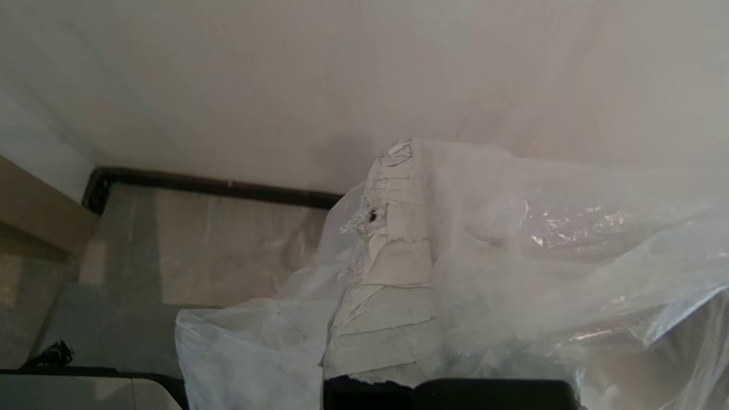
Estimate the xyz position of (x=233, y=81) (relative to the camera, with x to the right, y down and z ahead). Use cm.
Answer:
(-14.2, -13.4, 50.5)

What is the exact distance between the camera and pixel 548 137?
0.509 m

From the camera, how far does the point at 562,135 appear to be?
50.2 cm

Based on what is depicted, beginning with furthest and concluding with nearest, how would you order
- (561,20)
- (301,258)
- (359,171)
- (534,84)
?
1. (301,258)
2. (359,171)
3. (534,84)
4. (561,20)

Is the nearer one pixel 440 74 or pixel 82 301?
pixel 440 74

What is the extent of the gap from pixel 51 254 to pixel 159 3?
21.12 inches

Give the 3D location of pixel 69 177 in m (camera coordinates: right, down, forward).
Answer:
(-0.461, -0.043, 0.738)

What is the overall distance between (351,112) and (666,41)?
30.8 centimetres

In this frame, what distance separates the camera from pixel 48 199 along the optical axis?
683 mm

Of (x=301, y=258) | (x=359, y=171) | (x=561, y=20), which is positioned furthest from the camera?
(x=301, y=258)

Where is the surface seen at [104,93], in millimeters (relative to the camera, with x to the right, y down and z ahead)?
(-317, -136, 571)

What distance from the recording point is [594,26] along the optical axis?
35.4cm

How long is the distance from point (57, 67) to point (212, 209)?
1.060 ft

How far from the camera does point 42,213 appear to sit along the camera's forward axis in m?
0.678

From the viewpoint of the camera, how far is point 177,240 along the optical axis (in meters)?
0.775

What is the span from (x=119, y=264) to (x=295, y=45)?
528 mm

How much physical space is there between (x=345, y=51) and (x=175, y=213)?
49.7cm

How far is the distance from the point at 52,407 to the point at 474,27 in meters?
0.511

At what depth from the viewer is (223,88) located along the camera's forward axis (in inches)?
20.49

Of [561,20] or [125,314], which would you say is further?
[125,314]

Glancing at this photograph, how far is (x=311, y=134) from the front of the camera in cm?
59.0

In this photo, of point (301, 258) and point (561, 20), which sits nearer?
point (561, 20)

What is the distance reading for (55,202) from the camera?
2.295ft
